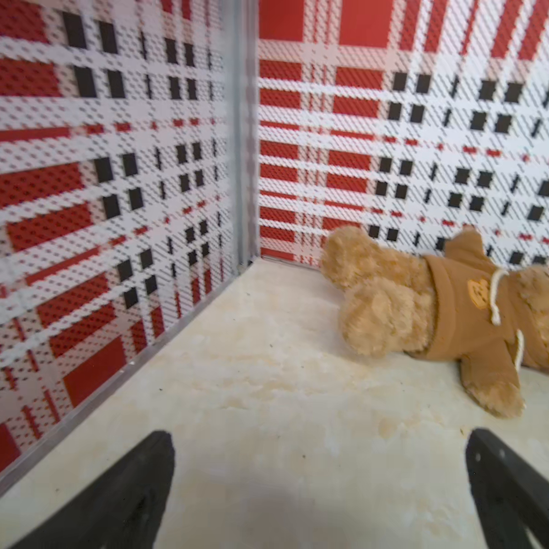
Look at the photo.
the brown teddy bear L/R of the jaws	right
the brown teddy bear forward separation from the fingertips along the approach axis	21 centimetres
